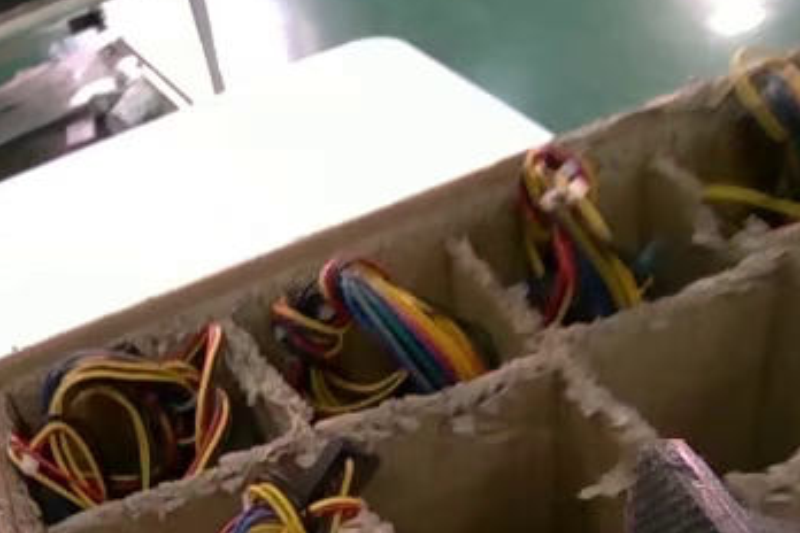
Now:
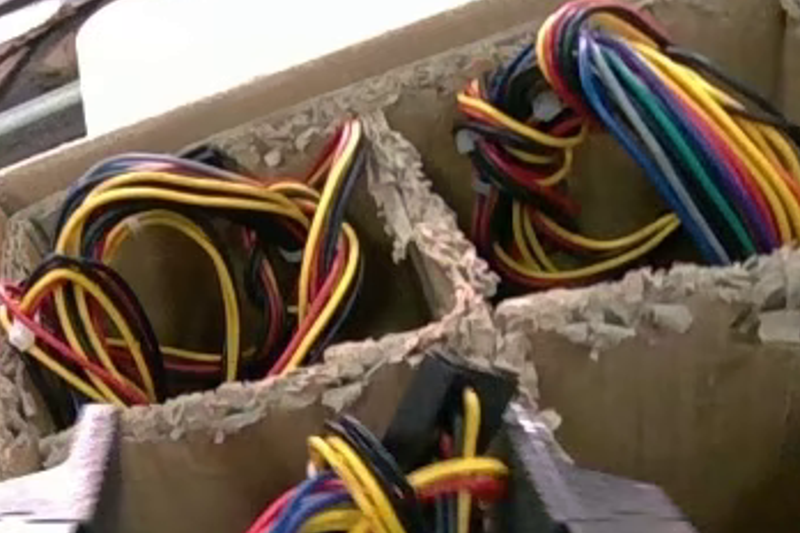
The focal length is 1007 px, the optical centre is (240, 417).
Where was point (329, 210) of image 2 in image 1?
[209, 378]
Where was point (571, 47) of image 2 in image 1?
[338, 283]
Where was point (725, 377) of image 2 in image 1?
[441, 455]
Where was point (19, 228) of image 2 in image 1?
out of view
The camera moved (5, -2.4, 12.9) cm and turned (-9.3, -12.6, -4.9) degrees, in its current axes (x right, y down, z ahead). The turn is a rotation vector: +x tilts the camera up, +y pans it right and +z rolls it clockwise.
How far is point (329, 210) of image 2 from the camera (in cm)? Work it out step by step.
Same point in image 1: (209, 378)
Lens distortion: small
Without the rotation = (209, 378) rotated by (9.3, 12.6, 4.9) degrees = (445, 216)
Parallax in x = 445 − 329 = 116 px
Pixels from centre = 445 − 240 = 205 px
Depth = (focal length × move right − pixels from centre × move ahead) / parallax = (1007 × 5 − 205 × 12.9) / 116 = (5035 − 2644.5) / 116 = 2390.5 / 116 = 20.6 cm
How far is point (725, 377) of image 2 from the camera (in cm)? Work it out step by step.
Same point in image 1: (441, 455)
Lens distortion: small
Without the rotation = (441, 455) rotated by (9.3, 12.6, 4.9) degrees = (691, 316)
Parallax in y = 316 − 377 = -61 px
Pixels from centre = 316 − 417 = -101 px
Depth = (focal length × move down − pixels from centre × move ahead) / parallax = (1007 × (-2.4) − (-101) × 12.9) / (-61) = (-2416.8 − (-1302.9)) / (-61) = -1113.9 / (-61) = 18.3 cm
